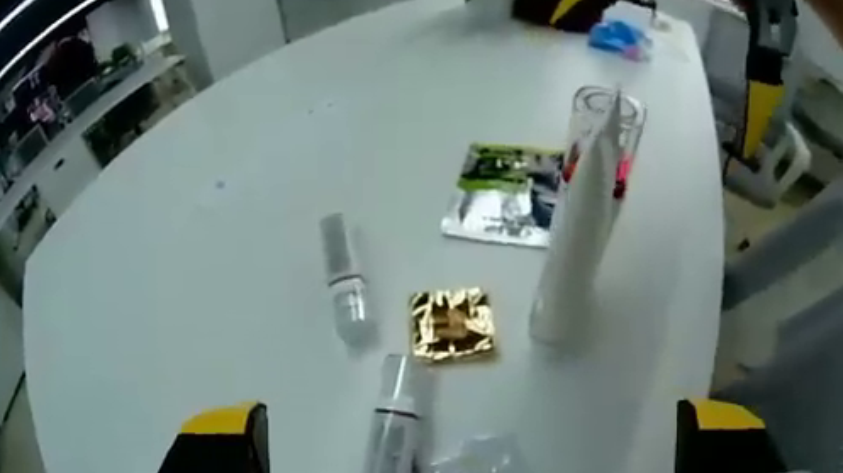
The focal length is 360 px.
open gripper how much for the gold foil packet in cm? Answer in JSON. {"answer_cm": 6.1}
